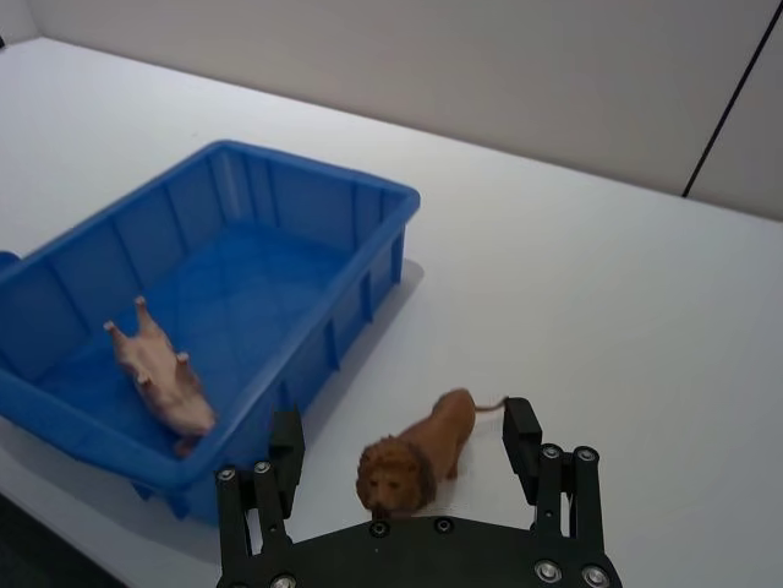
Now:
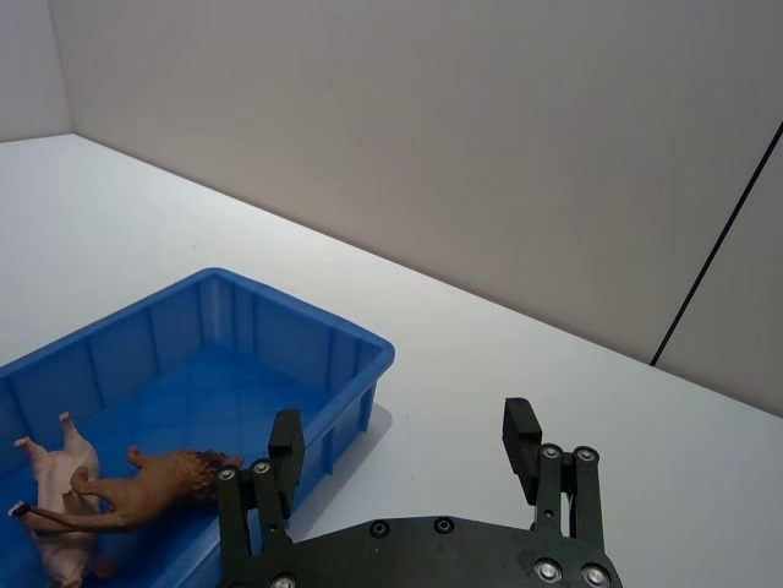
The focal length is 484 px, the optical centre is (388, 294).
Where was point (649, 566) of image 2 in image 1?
[687, 372]
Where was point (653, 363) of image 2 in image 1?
[685, 194]
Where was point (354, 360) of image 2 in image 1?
[379, 210]
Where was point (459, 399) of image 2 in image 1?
[488, 247]
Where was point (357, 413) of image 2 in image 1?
[390, 262]
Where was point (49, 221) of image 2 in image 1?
[47, 128]
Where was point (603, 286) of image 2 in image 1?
[631, 117]
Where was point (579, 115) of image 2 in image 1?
out of view
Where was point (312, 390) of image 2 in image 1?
[340, 252]
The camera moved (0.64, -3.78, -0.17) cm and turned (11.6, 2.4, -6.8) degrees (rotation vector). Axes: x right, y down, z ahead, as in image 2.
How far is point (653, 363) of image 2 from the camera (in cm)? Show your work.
In image 1: (685, 194)
Lens distortion: small
Corrected for the turn = (685, 194) rotated by (-11.6, -2.4, 6.8) degrees = (658, 327)
Parallax in y = 327 − 363 = -36 px
Pixels from centre = 327 − 294 = 33 px
Depth = (focal length × move down − pixels from centre × move ahead) / parallax = (484 × (-3.78) − 33 × (-0.17)) / (-36) = (-1829.52 − (-5.61)) / (-36) = -1823.91 / (-36) = 50.7 cm
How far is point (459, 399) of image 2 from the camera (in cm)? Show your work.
In image 1: (488, 247)
Lens distortion: small
Corrected for the turn = (488, 247) rotated by (-11.6, -2.4, 6.8) degrees = (466, 356)
Parallax in y = 356 − 399 = -43 px
Pixels from centre = 356 − 294 = 62 px
Depth = (focal length × move down − pixels from centre × move ahead) / parallax = (484 × (-3.78) − 62 × (-0.17)) / (-43) = (-1829.52 − (-10.54)) / (-43) = -1818.98 / (-43) = 42.3 cm
